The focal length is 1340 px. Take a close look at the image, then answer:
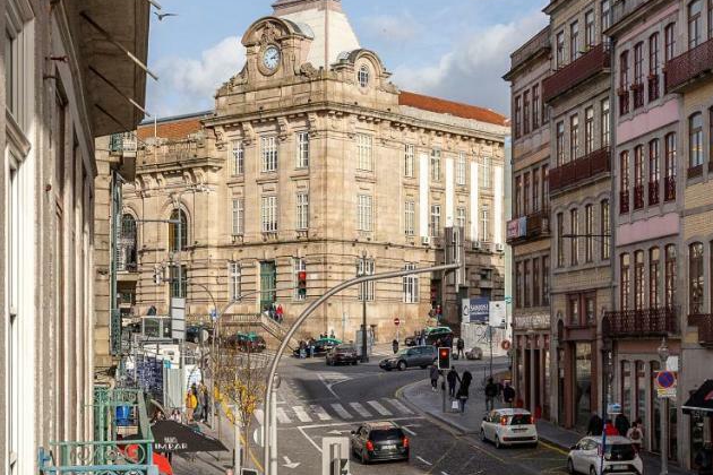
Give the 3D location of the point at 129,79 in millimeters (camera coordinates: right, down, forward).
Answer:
(-4058, -2811, 24200)

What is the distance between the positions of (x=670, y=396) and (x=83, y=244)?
23.9 meters

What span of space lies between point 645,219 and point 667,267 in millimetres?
2580

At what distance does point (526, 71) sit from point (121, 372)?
2429cm

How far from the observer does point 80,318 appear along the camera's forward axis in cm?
2317

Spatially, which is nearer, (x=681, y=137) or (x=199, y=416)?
(x=681, y=137)

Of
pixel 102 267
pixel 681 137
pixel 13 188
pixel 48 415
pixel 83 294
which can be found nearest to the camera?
pixel 13 188

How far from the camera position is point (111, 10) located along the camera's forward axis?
19388mm

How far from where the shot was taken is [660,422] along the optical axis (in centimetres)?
4714

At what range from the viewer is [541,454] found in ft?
159

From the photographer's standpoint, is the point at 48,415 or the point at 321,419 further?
the point at 321,419

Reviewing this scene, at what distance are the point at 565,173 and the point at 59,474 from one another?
149ft

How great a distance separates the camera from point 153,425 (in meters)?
32.7

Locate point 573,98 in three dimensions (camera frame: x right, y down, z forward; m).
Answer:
(9.22, -5.87, 57.42)

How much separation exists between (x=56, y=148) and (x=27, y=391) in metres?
5.04

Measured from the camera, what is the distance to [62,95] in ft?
54.5

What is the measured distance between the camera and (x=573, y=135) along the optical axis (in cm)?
5798

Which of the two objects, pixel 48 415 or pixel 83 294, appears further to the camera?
pixel 83 294

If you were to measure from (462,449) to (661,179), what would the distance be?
40.6 feet

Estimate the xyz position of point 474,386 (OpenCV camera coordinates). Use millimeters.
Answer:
(6818, 8580, 76773)

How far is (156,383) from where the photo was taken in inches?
2496

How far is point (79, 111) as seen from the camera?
843 inches

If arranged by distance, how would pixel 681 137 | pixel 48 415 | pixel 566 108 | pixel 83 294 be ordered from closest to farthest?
pixel 48 415 → pixel 83 294 → pixel 681 137 → pixel 566 108
